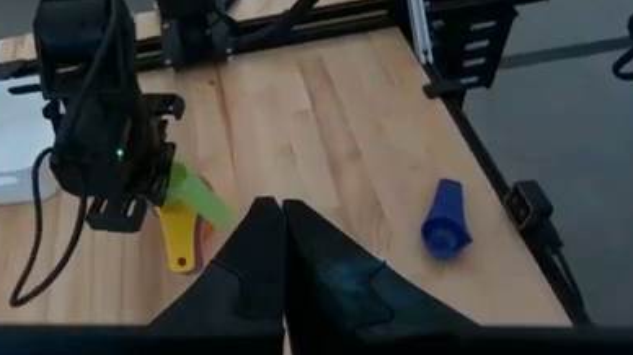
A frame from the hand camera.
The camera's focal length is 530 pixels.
Query: the dark blue cup broader than 0.09 metres
Result: No.
Query: Please give distance of the dark blue cup at (x=446, y=219) from the basket at (x=5, y=150). Report lengths in meters. No need to be exact.
Result: 0.60
Query: Camera-to-basket range, in meters? No need to be exact.
Result: 0.74
